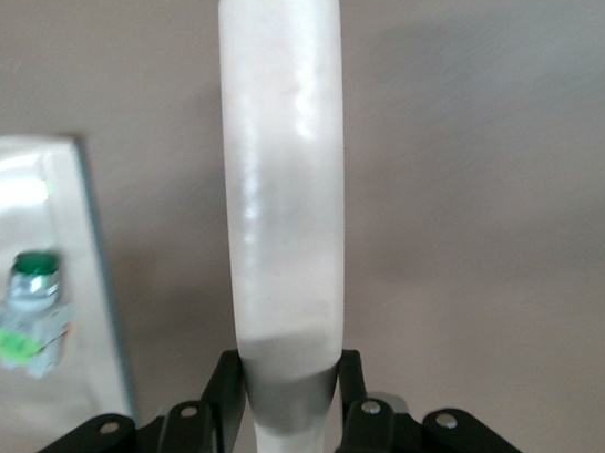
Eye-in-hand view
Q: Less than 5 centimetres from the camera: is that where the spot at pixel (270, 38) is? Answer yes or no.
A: No.
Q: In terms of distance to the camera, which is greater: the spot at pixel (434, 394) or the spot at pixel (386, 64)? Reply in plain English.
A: The spot at pixel (434, 394), I'd say.
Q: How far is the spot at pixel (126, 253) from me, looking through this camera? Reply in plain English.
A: Looks like 29.0 centimetres.
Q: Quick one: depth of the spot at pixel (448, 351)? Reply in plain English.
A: I'd say 26.9 centimetres.
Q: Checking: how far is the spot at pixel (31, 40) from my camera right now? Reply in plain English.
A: That's 26.8 centimetres.
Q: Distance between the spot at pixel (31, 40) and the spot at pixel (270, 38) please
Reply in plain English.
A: It comes to 23.0 centimetres.
